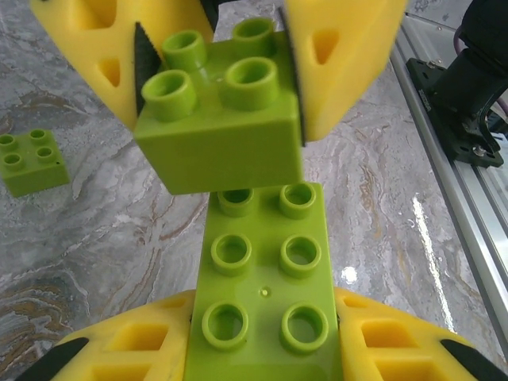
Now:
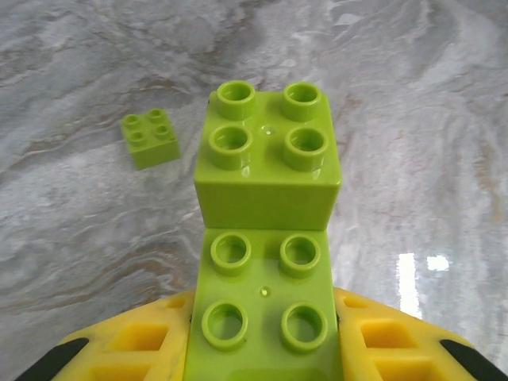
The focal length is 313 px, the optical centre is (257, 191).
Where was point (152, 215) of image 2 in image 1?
[29, 248]
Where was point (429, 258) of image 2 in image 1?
hidden
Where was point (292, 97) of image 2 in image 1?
moved
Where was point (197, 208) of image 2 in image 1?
[86, 237]
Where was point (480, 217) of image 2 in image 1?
[364, 234]
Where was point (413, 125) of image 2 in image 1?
[309, 151]
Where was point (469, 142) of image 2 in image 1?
[356, 167]
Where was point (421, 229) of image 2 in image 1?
hidden
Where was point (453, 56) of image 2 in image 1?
hidden
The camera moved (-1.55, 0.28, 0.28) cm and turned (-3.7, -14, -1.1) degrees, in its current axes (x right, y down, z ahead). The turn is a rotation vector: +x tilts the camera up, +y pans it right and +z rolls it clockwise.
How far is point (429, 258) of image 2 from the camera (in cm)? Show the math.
Match in image 1: hidden, so can't triangulate
Depth by eye ≈ 19.5 cm
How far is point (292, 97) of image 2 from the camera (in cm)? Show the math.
Match in image 1: it moved, so can't triangulate
Depth by eye ≈ 7.8 cm
